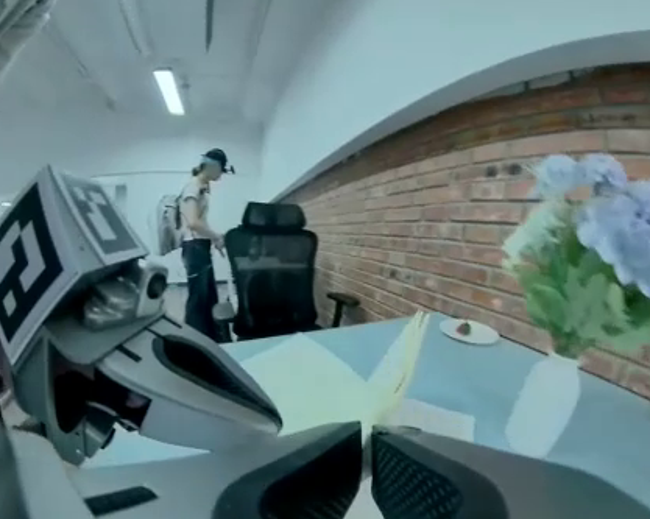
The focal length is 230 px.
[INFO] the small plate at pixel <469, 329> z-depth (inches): 18.7
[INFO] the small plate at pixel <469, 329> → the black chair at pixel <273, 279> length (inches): 39.5
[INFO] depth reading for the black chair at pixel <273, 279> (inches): 49.7
